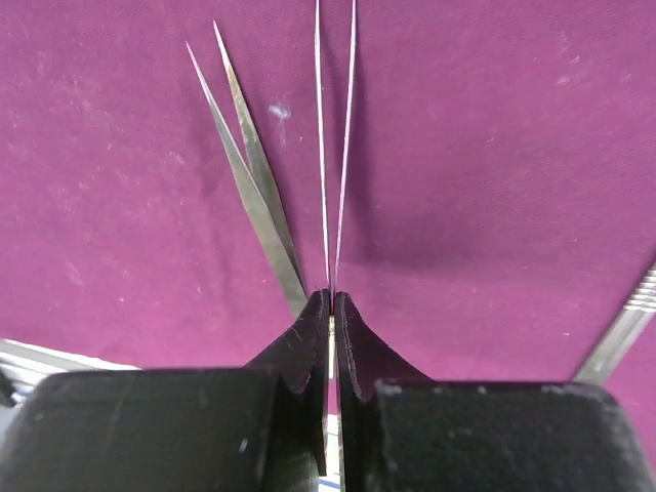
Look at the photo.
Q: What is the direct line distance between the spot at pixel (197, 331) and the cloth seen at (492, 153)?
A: They're about 18 cm apart.
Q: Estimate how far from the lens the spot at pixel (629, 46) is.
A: That's 10 cm.
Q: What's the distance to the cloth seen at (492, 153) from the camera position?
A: Looks like 12 cm.
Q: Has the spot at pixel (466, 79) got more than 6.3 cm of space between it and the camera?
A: Yes
